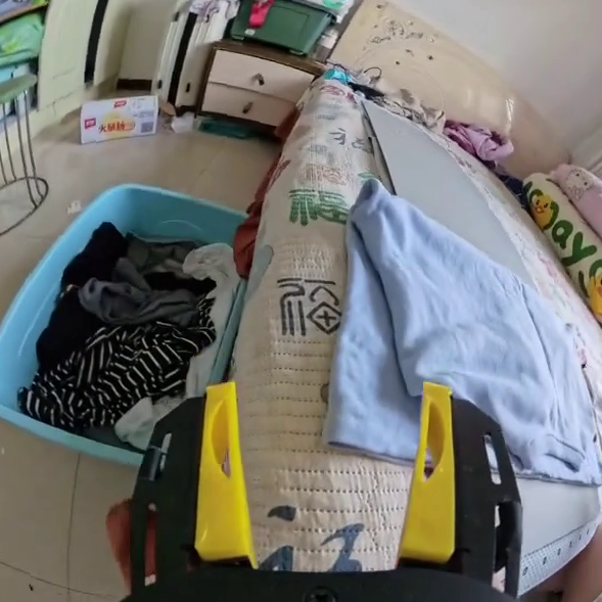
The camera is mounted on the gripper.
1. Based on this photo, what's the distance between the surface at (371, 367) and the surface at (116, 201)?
~68.6 centimetres
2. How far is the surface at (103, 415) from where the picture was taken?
~41.2 centimetres
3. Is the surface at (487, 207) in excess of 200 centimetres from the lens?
No
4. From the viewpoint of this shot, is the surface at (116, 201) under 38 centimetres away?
No
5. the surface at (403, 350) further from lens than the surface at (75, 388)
No
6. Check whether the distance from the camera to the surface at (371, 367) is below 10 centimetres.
No
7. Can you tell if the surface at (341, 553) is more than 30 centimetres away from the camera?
No
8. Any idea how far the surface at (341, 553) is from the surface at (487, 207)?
~100.3 centimetres
